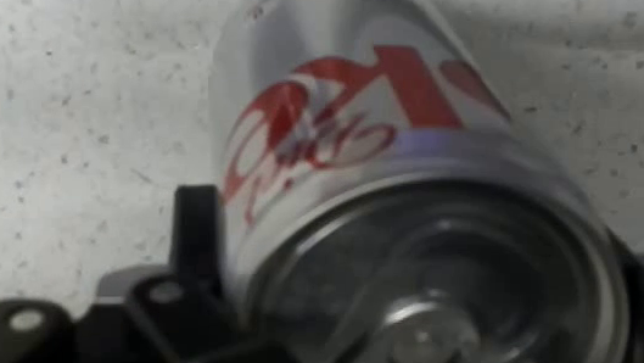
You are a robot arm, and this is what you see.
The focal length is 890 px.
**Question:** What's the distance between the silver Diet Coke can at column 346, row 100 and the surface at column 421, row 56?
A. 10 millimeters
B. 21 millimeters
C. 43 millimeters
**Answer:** B

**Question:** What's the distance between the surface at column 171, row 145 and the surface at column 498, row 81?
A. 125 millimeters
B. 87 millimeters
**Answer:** B

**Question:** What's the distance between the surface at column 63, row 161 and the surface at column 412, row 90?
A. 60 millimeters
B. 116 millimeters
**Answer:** B

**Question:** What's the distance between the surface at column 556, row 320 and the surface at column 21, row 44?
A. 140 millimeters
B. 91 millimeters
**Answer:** A

